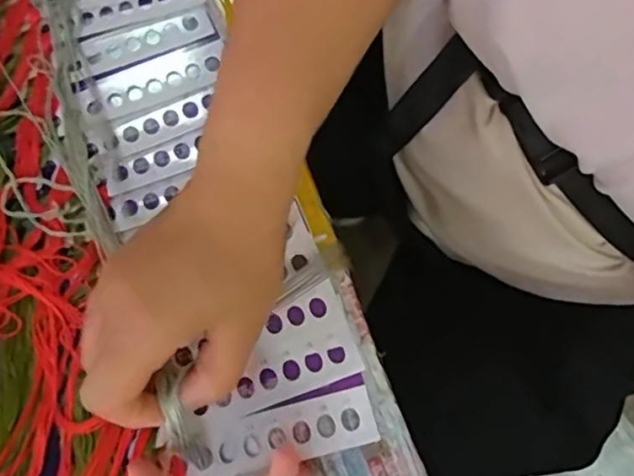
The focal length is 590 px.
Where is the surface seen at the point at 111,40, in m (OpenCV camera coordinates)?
(-0.137, -0.131, 0.394)

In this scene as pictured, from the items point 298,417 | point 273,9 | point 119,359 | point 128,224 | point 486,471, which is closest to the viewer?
point 119,359

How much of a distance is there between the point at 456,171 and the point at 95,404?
0.253m

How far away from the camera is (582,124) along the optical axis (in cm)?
27.4

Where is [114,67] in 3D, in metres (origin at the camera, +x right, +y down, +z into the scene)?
(-0.133, -0.112, 0.388)

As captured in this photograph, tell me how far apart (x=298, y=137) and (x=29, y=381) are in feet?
0.631

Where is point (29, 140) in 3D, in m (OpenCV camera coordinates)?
(-0.178, -0.060, 0.365)

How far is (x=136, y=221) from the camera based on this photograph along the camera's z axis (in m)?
0.353

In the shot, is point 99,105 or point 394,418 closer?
point 394,418

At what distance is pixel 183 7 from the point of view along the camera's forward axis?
40.0cm

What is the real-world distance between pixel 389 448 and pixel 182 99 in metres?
0.249

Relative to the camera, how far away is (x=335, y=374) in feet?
1.075

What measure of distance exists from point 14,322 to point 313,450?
6.90 inches

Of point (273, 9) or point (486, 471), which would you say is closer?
point (273, 9)

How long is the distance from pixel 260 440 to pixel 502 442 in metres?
0.234

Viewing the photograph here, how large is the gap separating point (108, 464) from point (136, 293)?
0.380 ft

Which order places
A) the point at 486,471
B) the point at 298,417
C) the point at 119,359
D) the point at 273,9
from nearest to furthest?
the point at 119,359 < the point at 273,9 < the point at 298,417 < the point at 486,471

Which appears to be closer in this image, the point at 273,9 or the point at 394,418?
the point at 273,9

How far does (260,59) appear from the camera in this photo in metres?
0.281

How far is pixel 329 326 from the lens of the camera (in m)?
0.339

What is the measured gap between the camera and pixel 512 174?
350 mm

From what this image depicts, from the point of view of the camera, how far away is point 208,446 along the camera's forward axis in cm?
31.4

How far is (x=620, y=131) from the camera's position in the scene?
0.826 ft
